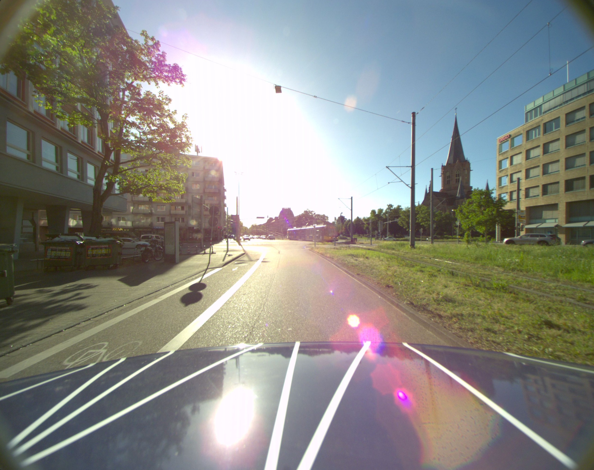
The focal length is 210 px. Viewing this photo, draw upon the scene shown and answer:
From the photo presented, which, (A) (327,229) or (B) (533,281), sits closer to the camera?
(B) (533,281)

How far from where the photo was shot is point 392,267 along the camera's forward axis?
9906mm

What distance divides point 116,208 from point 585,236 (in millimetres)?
62300

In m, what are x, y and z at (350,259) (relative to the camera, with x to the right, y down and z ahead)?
(3.16, 1.30, 12.45)

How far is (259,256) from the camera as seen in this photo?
53.6 ft

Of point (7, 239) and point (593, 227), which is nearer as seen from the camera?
point (7, 239)

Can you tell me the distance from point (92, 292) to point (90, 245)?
430 cm

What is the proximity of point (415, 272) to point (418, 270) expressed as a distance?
109 centimetres

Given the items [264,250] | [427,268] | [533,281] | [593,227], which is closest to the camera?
[533,281]

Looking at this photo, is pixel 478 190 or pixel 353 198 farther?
pixel 353 198

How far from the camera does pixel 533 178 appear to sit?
3773cm

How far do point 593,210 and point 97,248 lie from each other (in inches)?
2231

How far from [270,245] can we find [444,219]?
78.0 meters

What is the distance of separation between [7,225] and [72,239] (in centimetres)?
896

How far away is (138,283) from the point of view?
7455 millimetres

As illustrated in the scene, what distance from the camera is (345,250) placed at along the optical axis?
1883 cm

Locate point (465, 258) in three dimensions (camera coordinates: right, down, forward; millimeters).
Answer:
(9357, 1185, 11656)

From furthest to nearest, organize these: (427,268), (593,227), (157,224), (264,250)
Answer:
(157,224) → (593,227) → (264,250) → (427,268)

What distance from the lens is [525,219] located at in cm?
3596

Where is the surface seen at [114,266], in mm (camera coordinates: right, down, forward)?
(-8300, 1334, 9440)

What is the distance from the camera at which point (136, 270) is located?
9880 millimetres

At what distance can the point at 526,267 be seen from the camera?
8452 mm

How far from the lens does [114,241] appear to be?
976 centimetres
